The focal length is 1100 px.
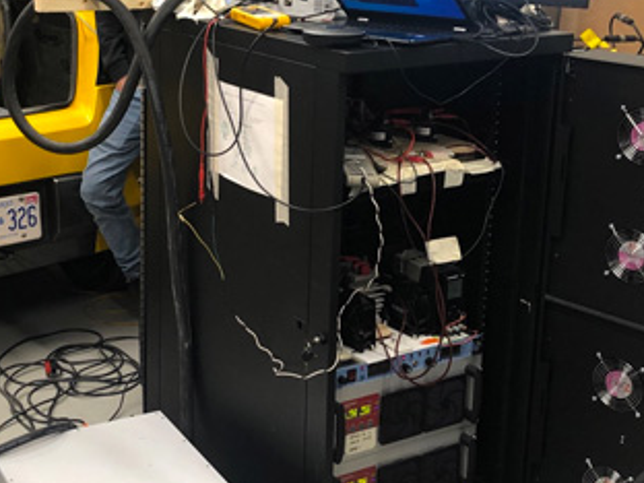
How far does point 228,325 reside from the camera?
8.84 feet

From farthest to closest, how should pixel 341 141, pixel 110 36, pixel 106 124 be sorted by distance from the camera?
pixel 110 36 > pixel 106 124 > pixel 341 141

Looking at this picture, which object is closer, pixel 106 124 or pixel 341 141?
pixel 341 141

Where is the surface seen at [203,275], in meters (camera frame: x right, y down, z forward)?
(-0.30, 0.09, 2.76)

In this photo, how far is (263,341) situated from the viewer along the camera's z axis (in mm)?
2568

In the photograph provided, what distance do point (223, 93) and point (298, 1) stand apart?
0.27m

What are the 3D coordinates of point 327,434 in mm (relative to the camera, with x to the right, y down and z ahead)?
(8, 424, 2463)

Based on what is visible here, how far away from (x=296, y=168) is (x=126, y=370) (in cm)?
171

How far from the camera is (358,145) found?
249cm

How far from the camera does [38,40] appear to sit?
4.11m

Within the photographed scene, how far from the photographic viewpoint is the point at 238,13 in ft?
8.01

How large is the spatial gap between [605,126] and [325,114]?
69cm

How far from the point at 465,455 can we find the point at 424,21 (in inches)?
45.8

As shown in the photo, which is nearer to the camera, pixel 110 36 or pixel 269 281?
pixel 269 281

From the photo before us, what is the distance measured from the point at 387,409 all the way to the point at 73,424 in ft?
2.77

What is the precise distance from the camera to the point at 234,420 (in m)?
2.75

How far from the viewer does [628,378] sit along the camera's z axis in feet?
8.61

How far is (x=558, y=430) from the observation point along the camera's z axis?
280 cm

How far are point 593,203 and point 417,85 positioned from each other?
492mm

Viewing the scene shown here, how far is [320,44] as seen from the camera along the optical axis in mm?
2214

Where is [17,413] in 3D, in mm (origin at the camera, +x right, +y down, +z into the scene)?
(-968, 550, 3450)

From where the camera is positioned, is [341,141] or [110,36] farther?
[110,36]

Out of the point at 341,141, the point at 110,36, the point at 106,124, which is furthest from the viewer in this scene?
the point at 110,36
